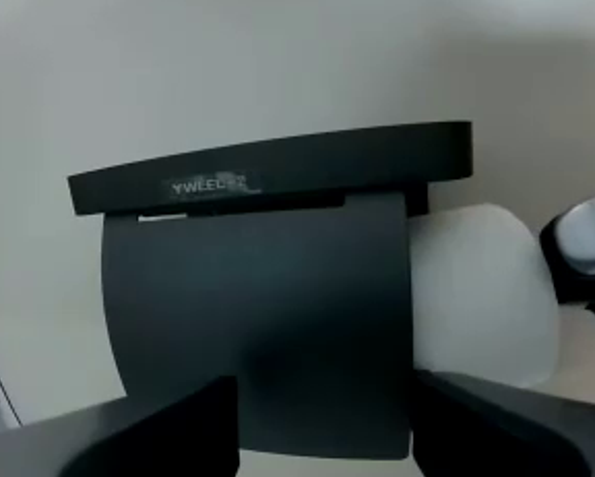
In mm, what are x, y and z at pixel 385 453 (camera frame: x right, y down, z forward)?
(32, 83, 103)

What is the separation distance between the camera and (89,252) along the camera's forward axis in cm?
27.4

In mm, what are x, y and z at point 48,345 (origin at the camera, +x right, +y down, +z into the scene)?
(-321, 138, 336)

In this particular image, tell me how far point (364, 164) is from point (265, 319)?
5.8 centimetres

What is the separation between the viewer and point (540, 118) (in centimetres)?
16.3

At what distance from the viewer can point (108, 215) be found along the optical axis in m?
0.125

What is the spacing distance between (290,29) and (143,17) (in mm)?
128

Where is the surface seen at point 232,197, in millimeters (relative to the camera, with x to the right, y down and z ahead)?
(-22, -14, 106)

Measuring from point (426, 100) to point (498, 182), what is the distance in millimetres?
72

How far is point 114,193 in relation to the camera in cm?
12.0

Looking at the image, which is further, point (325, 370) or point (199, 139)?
point (199, 139)

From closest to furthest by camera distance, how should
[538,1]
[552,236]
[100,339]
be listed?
[552,236]
[538,1]
[100,339]

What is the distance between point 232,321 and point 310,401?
0.039 meters

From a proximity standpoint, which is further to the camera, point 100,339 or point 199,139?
point 100,339

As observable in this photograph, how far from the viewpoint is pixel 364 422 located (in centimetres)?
9.8

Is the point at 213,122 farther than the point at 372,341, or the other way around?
the point at 213,122

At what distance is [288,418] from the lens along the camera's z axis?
0.334 ft

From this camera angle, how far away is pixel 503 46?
158mm

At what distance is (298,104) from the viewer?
0.651 feet

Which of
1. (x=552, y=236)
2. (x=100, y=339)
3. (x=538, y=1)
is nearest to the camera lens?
(x=552, y=236)

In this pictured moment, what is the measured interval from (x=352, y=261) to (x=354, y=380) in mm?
40

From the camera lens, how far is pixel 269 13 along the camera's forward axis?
18.8 centimetres

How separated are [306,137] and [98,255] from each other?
0.265 meters
